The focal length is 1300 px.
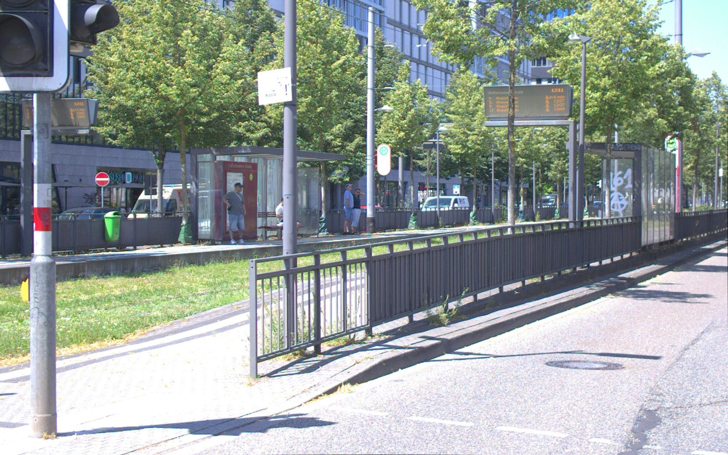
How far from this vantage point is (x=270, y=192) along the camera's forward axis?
37612mm

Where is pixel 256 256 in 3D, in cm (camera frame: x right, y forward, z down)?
(-256, 3154, 82)

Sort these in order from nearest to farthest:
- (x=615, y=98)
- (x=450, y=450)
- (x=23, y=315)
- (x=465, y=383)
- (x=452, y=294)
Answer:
(x=450, y=450) → (x=465, y=383) → (x=452, y=294) → (x=23, y=315) → (x=615, y=98)

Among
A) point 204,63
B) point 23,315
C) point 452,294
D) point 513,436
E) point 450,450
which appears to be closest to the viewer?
point 450,450

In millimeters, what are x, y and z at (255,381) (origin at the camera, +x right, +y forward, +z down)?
(-919, 11280, 1368)

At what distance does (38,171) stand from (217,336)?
186ft

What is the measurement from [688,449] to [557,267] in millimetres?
12010

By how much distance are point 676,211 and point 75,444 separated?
89.5 feet

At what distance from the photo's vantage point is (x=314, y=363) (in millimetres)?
12040

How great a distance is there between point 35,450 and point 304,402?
278 cm

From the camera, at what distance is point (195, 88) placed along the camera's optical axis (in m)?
35.6

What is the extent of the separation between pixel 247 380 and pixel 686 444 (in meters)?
4.05

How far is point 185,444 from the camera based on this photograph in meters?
8.39

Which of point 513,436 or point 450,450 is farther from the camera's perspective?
point 513,436

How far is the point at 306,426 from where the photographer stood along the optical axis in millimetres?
9309

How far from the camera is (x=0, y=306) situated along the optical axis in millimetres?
19708

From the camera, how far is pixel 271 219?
1519 inches

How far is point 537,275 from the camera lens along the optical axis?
773 inches

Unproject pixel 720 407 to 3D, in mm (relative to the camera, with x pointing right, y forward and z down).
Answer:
(2972, 10741, 1512)

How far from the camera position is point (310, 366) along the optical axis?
12053 millimetres

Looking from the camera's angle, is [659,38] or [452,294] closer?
[452,294]

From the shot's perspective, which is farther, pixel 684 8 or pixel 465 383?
pixel 684 8

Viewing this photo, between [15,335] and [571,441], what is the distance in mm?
8288
